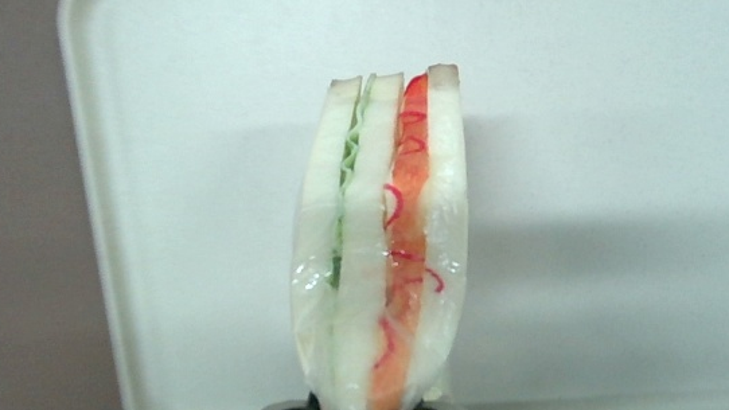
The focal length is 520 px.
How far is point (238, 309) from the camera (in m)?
0.287
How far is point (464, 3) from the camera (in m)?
0.260
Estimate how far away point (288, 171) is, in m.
0.275
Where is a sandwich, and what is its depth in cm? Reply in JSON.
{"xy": [381, 272], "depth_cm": 13.6}
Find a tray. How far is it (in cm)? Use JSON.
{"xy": [653, 151], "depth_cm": 27.0}
